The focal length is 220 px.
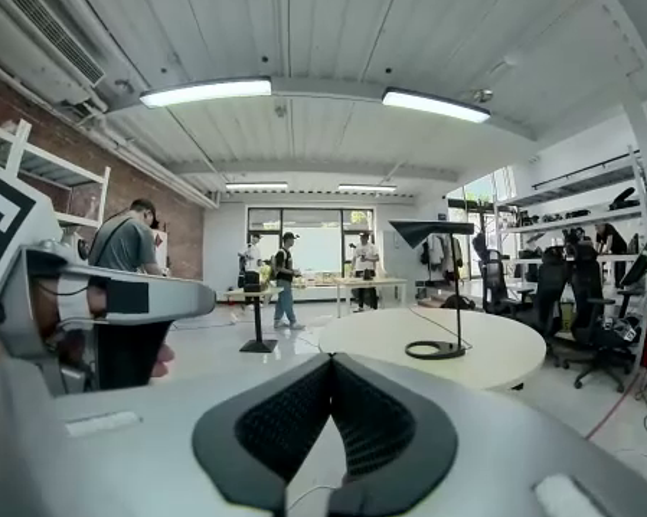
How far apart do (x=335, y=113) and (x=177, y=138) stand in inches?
79.57

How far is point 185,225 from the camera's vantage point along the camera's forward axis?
12.360ft

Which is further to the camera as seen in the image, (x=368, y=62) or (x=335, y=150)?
(x=335, y=150)

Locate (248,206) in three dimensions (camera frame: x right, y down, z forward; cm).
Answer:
(-149.8, -102.5, 415.4)

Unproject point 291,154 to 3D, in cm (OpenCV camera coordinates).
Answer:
(-46.9, -149.9, 294.6)

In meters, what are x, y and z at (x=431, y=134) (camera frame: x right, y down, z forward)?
(1.333, -1.539, 2.284)

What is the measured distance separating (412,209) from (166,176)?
4.518m

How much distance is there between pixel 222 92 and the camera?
127.1cm

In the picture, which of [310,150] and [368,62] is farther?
[310,150]

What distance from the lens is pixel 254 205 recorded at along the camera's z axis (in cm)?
415.5

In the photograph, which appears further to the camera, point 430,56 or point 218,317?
point 218,317

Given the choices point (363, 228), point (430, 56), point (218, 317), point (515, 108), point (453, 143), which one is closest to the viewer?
point (430, 56)

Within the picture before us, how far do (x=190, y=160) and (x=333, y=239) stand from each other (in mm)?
2884

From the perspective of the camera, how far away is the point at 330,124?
2235 mm

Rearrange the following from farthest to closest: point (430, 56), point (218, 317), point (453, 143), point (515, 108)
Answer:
point (218, 317) → point (453, 143) → point (515, 108) → point (430, 56)

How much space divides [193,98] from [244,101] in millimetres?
649

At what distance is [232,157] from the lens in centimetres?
295.7

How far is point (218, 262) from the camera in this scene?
4217 millimetres

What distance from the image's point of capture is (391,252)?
4.489 m

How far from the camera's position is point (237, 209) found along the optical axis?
4.193 meters

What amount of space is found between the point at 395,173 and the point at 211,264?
389.1 centimetres

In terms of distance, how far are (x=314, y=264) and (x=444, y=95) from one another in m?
3.429

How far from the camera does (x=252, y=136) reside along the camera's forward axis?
241.8cm
